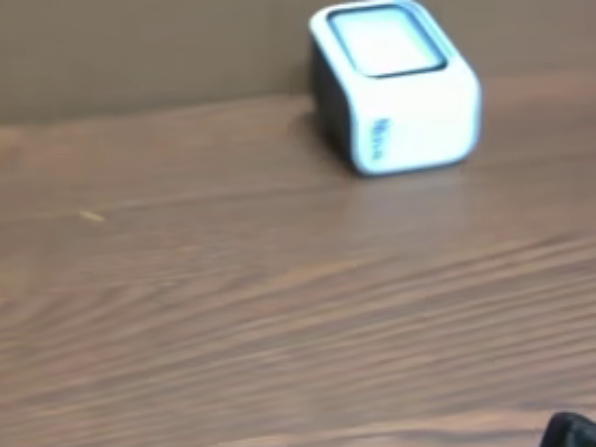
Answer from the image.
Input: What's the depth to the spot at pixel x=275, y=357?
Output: 35.4 cm
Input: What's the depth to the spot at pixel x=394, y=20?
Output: 54.3 cm
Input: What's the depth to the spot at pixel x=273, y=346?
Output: 36.0 cm
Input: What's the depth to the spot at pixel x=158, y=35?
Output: 58.8 cm
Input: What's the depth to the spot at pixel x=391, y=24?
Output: 53.9 cm
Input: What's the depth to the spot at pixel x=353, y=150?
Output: 50.1 cm
